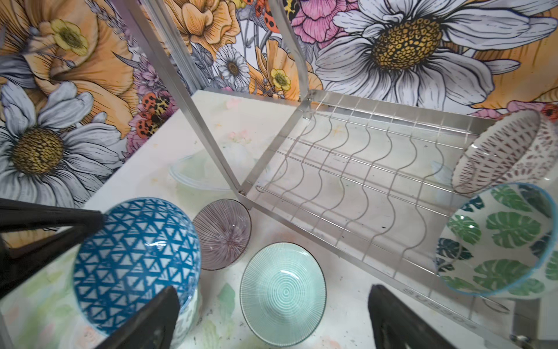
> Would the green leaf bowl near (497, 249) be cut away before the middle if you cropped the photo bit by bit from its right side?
yes
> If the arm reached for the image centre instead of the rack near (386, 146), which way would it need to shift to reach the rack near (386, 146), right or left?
right
